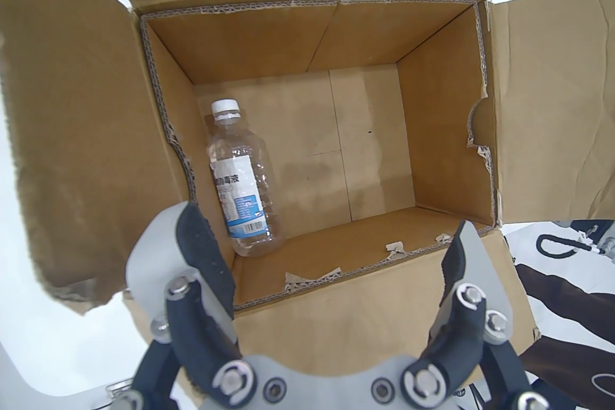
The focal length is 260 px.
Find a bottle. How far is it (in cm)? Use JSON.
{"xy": [237, 155], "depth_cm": 28.8}
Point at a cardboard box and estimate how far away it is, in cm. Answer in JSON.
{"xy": [408, 106], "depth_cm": 37.7}
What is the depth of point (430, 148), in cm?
35.1
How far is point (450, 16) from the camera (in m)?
0.254
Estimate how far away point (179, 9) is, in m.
0.175
